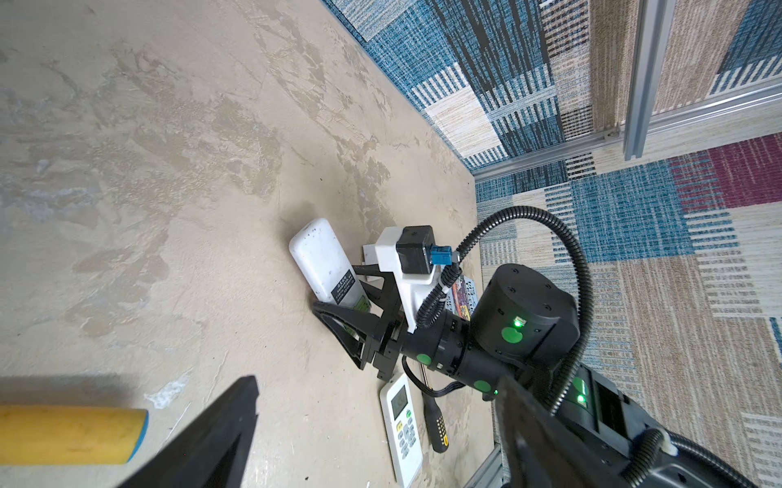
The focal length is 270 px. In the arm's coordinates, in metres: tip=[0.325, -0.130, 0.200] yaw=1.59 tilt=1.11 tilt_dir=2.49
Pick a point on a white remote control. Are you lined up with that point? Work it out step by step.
White remote control: pixel (395, 393)
Where the gripper would land if lowered vertically: (176, 362)
Offset right in the image ~ 0.266 m
Offset up in the image ~ -0.057 m
Image right, in the arm's axes = (cos(yaw), sin(yaw)) = (cos(1.59), sin(1.59)) = (-0.019, 1.000)
Image up, in the arm's axes = (-sin(yaw), cos(yaw)) = (-1.000, -0.019)
Move = offset right * image right + offset up * image up = 0.266 * (-0.019, 1.000) + (-0.057) * (-1.000, -0.019) = (0.052, 0.267) m
New position = tip + move = (0.325, -0.130) + (0.052, 0.267) = (0.377, 0.137) m
Distance to move = sqrt(0.052**2 + 0.267**2) = 0.272 m
Lined up (within 0.02 m)? 0.272 >= 0.02, so no
